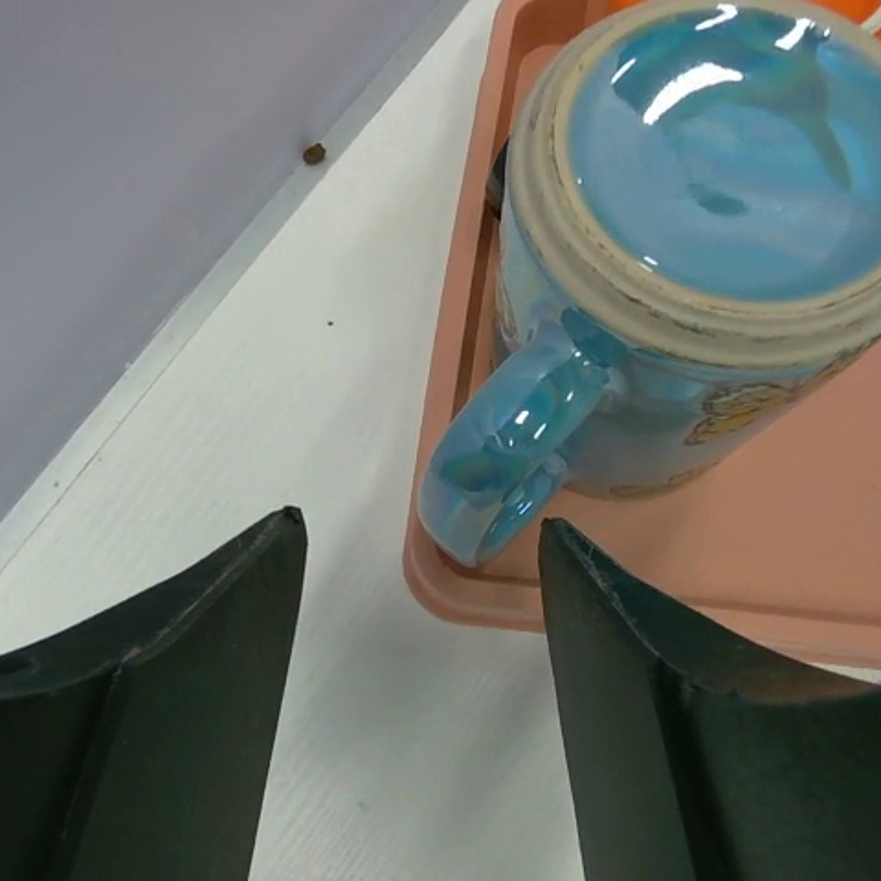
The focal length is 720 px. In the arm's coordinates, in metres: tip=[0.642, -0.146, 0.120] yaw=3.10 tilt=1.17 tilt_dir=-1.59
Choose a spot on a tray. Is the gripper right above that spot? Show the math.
Tray: pixel (880, 551)
Where the gripper would land: (424, 545)
Error right in the image ≈ 0.139 m
Error up in the image ≈ 0.009 m
Image right, in the arm's axes = (cos(yaw), sin(yaw)) = (cos(3.10), sin(3.10)) = (-0.999, 0.042)
Image up, in the arm's axes = (-sin(yaw), cos(yaw)) = (-0.042, -0.999)
Move = error right × image right + error up × image up = 0.139 × (-0.999, 0.042) + 0.009 × (-0.042, -0.999) = (-0.139, -0.003) m
Goal = tip + move = (0.642, -0.146) + (-0.139, -0.003) = (0.503, -0.149) m
Distance to move = √((-0.139)² + (-0.003)²) = 0.139 m
Lined up (within 0.02 m)? 0.139 ≥ 0.02, so no
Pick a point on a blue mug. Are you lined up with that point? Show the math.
Blue mug: pixel (733, 188)
Where the gripper would land: (424, 545)
Error right in the image ≈ 0.059 m
Error up in the image ≈ 0.055 m
Image right, in the arm's axes = (cos(yaw), sin(yaw)) = (cos(3.10), sin(3.10)) = (-0.999, 0.042)
Image up, in the arm's axes = (-sin(yaw), cos(yaw)) = (-0.042, -0.999)
Move = error right × image right + error up × image up = 0.059 × (-0.999, 0.042) + 0.055 × (-0.042, -0.999) = (-0.061, -0.052) m
Goal = tip + move = (0.642, -0.146) + (-0.061, -0.052) = (0.581, -0.198) m
Distance to move = √((-0.061)² + (-0.052)²) = 0.080 m
Lined up (within 0.02 m)? 0.080 ≥ 0.02, so no
